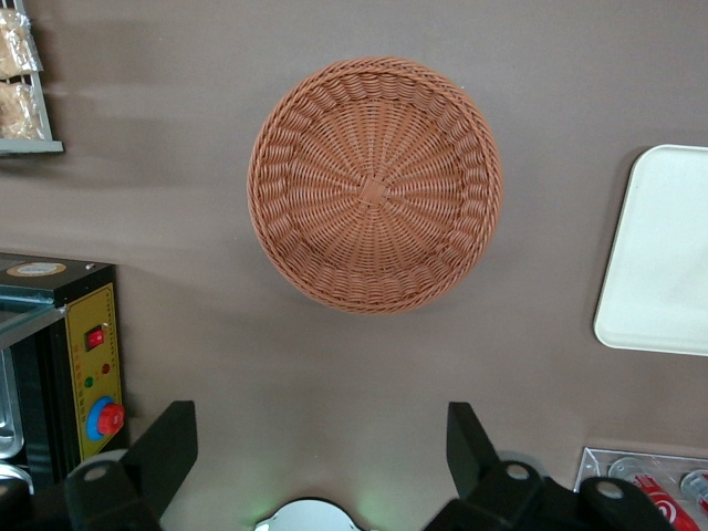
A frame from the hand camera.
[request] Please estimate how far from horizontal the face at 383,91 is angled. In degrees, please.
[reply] 55
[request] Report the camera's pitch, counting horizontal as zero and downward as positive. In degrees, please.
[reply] 74
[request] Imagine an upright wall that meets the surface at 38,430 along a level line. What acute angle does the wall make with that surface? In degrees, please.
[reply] 78
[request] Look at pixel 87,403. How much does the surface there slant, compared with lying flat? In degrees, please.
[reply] 89
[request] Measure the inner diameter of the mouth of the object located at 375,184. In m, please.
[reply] 0.273
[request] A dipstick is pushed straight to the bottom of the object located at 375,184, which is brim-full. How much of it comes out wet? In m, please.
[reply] 0.048
